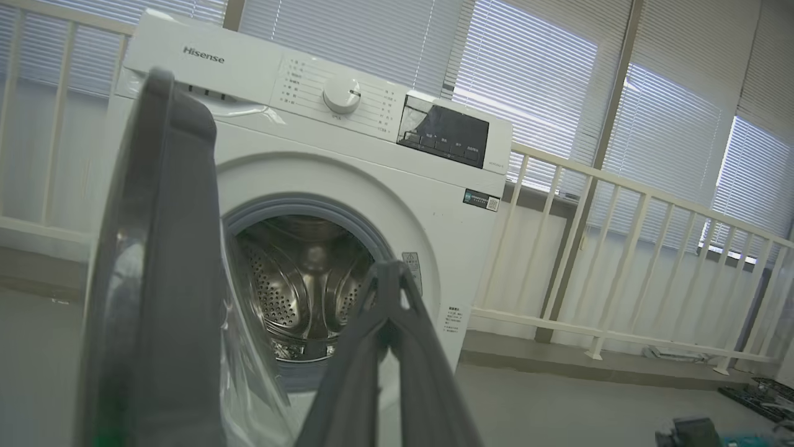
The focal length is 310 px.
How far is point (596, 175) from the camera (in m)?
1.335
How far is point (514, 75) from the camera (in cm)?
134.8
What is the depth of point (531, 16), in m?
1.319
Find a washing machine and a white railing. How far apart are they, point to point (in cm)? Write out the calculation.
Washing machine: at (362, 163), depth ~ 44.7 cm
White railing: at (497, 306), depth ~ 143.4 cm
Gap across the image ~ 73.8 cm
Depth gap = 143.4 - 44.7 = 98.7 cm
Straight-line distance = sqrt(gap across the image**2 + depth gap**2) = sqrt(73.8**2 + 98.7**2) = 123.2 cm
